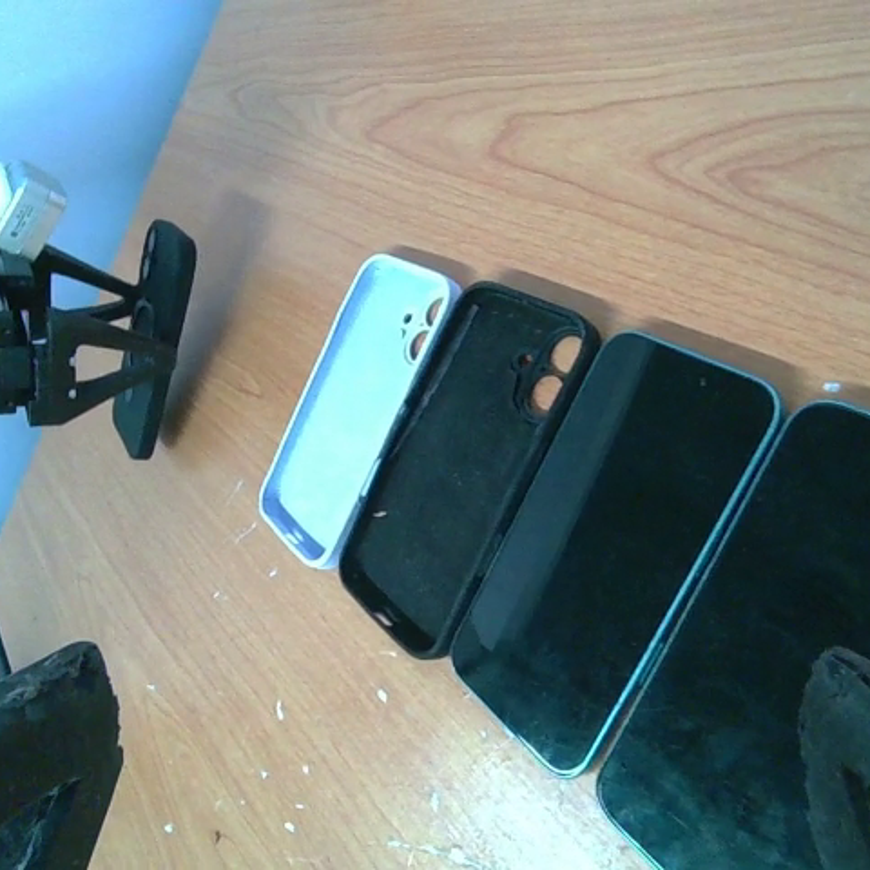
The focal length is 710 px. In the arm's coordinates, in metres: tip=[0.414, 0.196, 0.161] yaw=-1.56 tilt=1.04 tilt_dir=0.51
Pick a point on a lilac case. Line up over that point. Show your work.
Lilac case: at (348, 408)
Spot straight below the gripper: (779, 689)
Error right in the picture ≈ -0.187 m
Error up in the picture ≈ 0.138 m
Picture right, in the arm's axes = (cos(yaw), sin(yaw)) = (cos(-1.56), sin(-1.56)) = (0.011, -1.000)
Picture up, in the arm's axes = (-sin(yaw), cos(yaw)) = (1.000, 0.011)
Move = error right × picture right + error up × picture up = -0.187 × (0.011, -1.000) + 0.138 × (1.000, 0.011) = (0.136, 0.189) m
Goal = tip + move = (0.414, 0.196) + (0.136, 0.189) = (0.550, 0.385) m
Distance to move = √(0.136² + 0.189²) = 0.233 m
Lined up before the move (within 0.02 m)? 0.233 ≥ 0.02, so no
